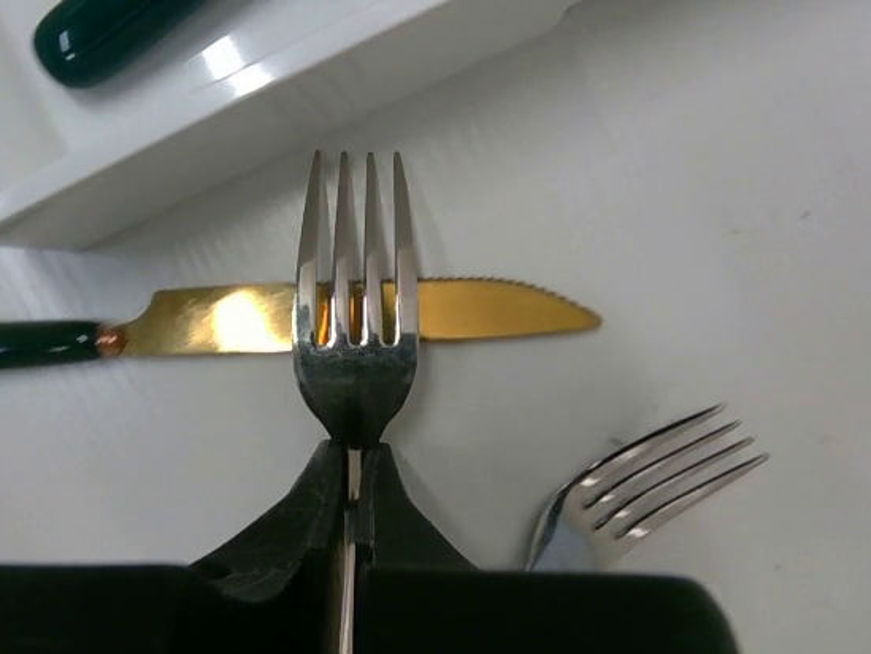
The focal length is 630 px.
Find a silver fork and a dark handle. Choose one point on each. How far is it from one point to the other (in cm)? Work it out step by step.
Silver fork: at (617, 500), depth ≈ 15.2 cm
Dark handle: at (86, 38), depth ≈ 12.6 cm
Difference in the image plane ≈ 15.4 cm
Depth difference = 15.2 - 12.6 = 2.6 cm
Distance = √(difference in the image plane² + depth difference²) = √(15.4² + 2.6²) = 15.6 cm
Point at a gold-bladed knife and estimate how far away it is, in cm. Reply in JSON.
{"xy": [213, 318], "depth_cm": 14.6}
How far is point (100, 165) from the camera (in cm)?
10.3
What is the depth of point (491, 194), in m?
0.143
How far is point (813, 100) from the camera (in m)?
0.138
